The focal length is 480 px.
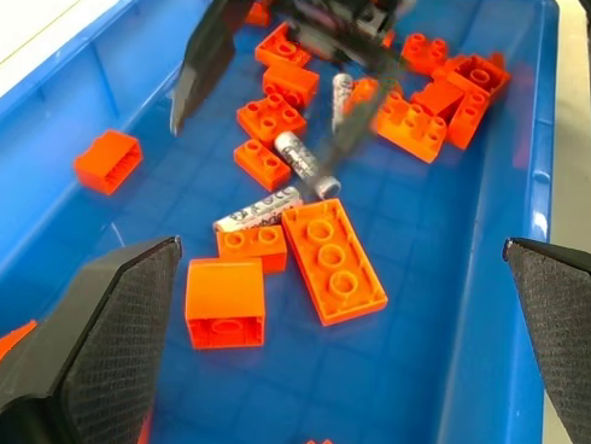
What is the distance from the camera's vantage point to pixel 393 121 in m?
0.265

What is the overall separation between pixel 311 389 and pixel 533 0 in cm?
27.3

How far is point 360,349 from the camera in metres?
0.205

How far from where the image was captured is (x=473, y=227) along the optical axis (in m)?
0.243

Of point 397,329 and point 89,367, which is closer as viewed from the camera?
point 89,367

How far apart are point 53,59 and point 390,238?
18.0cm

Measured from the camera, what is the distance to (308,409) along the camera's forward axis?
0.623 feet

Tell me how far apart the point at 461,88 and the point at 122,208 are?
20.9 centimetres

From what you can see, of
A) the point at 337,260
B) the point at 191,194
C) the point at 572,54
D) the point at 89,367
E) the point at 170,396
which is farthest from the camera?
the point at 572,54

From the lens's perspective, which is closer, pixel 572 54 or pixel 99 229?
pixel 99 229

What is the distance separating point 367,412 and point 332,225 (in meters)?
0.084

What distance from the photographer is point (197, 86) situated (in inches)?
9.28

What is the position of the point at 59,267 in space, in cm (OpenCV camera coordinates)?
(-10.8, 2.1, 21.9)

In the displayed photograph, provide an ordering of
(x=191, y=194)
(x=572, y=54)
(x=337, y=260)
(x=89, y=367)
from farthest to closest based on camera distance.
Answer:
(x=572, y=54) → (x=191, y=194) → (x=337, y=260) → (x=89, y=367)

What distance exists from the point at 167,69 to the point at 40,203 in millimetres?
116

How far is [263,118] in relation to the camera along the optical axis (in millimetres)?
267

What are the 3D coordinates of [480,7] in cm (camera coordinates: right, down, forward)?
(12.2, -14.1, 30.8)

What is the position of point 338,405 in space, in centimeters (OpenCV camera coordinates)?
(1.7, 7.4, 19.1)

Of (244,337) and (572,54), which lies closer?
(244,337)

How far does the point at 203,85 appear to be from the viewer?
0.240m

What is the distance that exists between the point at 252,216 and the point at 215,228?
0.78 inches

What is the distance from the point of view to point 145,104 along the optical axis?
279mm

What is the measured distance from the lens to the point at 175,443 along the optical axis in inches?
7.06
